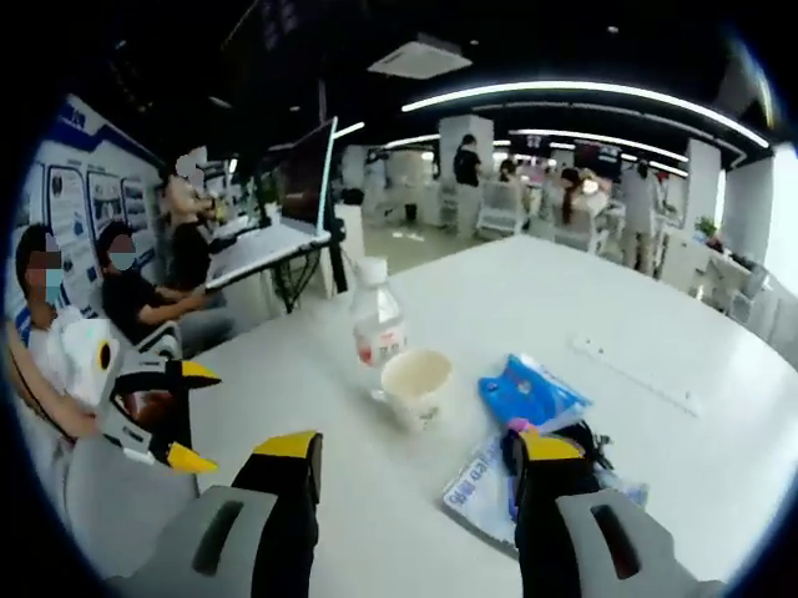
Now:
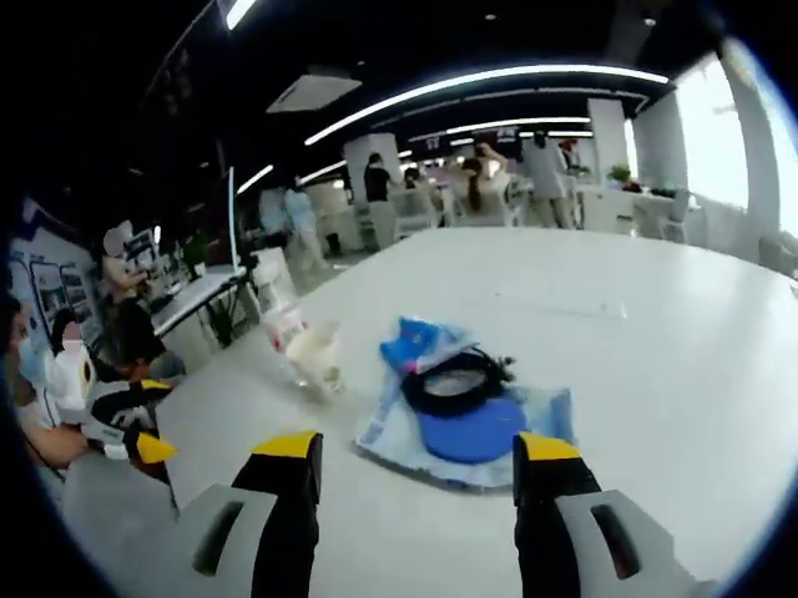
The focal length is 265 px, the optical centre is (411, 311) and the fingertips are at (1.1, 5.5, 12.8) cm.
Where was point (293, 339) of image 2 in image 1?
[391, 359]
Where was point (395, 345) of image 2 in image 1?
[498, 387]
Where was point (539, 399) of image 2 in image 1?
[627, 491]
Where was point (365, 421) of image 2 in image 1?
[458, 476]
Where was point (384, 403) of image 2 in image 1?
[482, 459]
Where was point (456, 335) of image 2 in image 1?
[569, 399]
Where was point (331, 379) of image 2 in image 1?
[427, 417]
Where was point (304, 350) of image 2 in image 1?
[404, 379]
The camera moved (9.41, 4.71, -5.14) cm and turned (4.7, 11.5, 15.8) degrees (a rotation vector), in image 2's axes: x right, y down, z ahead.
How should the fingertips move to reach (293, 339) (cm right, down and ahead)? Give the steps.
In image 1: (391, 359)
Lens distortion: too large to triangulate
Depth by eye ~ 31.2 cm
Right of the camera ~ -15.1 cm
Down from the camera ~ 3.6 cm
Offset = (right, down, depth) - fingertips = (-15.1, 3.6, 31.2) - (1.1, 5.5, 12.8) = (-16.2, -1.9, 18.4) cm
Would closing now pinch that exact spot? no
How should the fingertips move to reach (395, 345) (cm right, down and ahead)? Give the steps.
In image 1: (498, 387)
Lens distortion: too large to triangulate
Depth by eye ~ 37.2 cm
Right of the camera = (x - centre x) * depth / focal length = (395 - 411) * 37.2 / 265 = -2.2 cm
Down from the camera = (y - centre y) * depth / focal length = (345 - 311) * 37.2 / 265 = 4.8 cm
Offset = (right, down, depth) - fingertips = (-2.2, 4.8, 37.2) - (1.1, 5.5, 12.8) = (-3.3, -0.7, 24.4) cm
Would closing now pinch that exact spot? no
